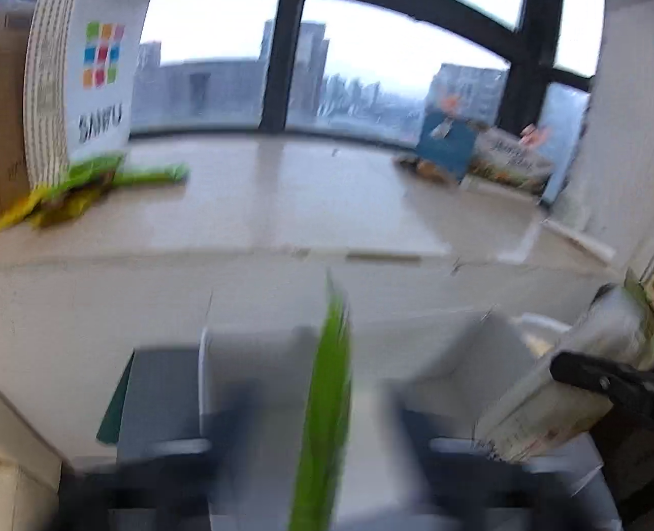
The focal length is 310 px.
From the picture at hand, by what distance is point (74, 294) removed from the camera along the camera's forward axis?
0.248m

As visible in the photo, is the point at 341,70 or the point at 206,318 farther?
the point at 341,70

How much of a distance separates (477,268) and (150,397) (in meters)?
0.407

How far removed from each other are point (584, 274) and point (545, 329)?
0.881 ft

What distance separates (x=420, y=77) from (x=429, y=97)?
6.4cm

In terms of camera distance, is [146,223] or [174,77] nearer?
[146,223]

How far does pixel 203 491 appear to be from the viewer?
6.3 cm

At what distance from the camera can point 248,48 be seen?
0.618m

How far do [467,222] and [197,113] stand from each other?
0.679 metres

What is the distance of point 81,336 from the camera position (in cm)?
27.8

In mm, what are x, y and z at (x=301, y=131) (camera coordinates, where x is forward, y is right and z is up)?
(760, -64, 350)

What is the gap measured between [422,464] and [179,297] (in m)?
0.279

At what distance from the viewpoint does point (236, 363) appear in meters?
0.225

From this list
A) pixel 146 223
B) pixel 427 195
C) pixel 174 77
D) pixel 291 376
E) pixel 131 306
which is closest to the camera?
pixel 291 376

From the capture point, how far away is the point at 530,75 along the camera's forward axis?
0.693 m

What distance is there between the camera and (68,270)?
0.234 meters

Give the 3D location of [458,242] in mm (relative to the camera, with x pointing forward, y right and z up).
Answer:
(389, 174, 33)

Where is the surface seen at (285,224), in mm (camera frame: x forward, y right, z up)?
(341, -46, 45)

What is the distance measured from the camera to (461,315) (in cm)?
27.9

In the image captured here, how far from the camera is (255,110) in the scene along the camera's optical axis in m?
0.719

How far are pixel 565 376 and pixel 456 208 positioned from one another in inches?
16.23

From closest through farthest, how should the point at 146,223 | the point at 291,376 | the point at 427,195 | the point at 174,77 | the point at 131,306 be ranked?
the point at 291,376
the point at 131,306
the point at 146,223
the point at 427,195
the point at 174,77

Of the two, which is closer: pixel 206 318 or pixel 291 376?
pixel 291 376
